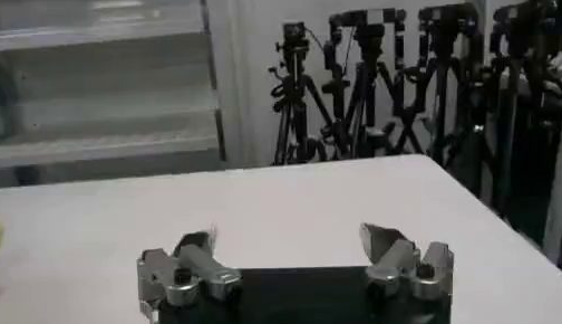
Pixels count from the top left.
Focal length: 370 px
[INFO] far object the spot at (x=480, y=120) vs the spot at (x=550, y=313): the spot at (x=480, y=120)
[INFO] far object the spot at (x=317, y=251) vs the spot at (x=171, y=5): the spot at (x=171, y=5)
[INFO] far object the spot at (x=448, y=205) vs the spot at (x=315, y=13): the spot at (x=315, y=13)
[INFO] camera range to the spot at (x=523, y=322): 32.9 centimeters
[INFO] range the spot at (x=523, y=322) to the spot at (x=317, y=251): 21.9 centimeters
